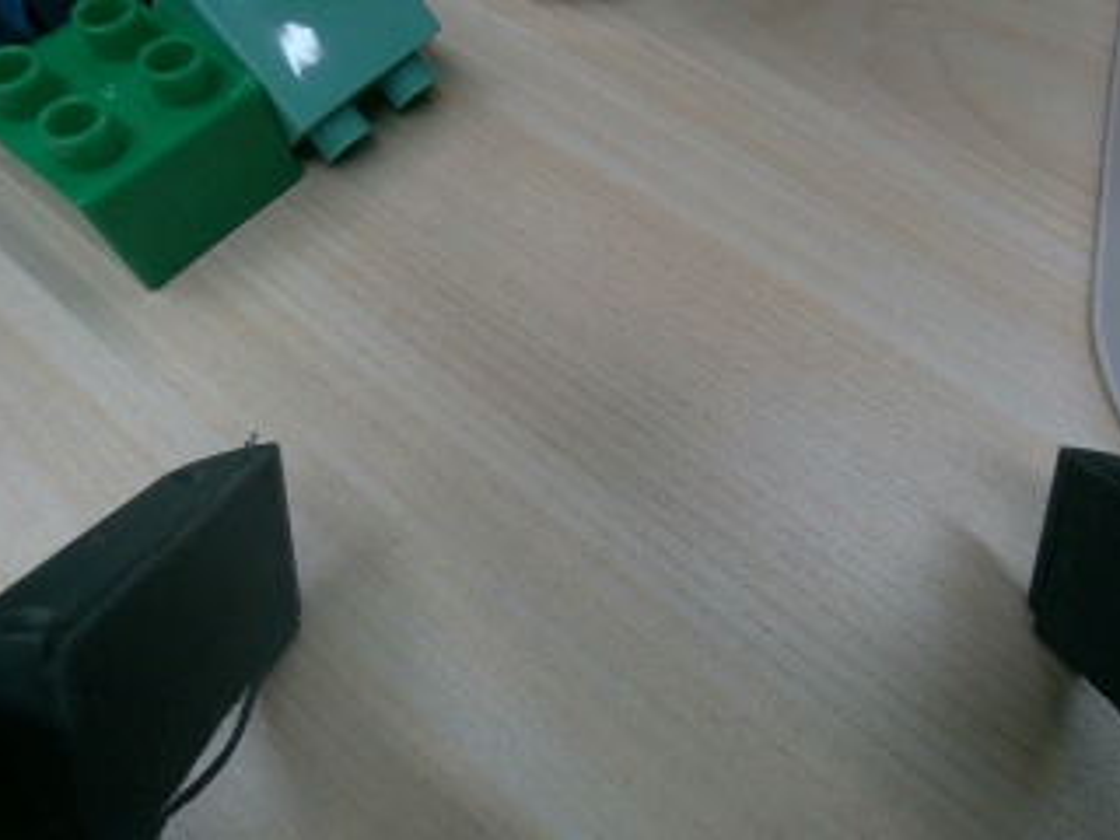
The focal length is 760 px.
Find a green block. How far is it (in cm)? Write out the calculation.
Location: (124, 110)
Edges: (63, 198), (207, 45)
Size in pixels = sqrt((207 - 63)^2 + (198 - 45)^2) = 210 px
True size ≈ 2.9 cm
Depth = focal length * true size / size in pixels = 760 * 2.9 / 210 = 10.5 cm
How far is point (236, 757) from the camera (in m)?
0.089
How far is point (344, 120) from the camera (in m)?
0.122
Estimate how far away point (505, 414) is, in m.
0.109
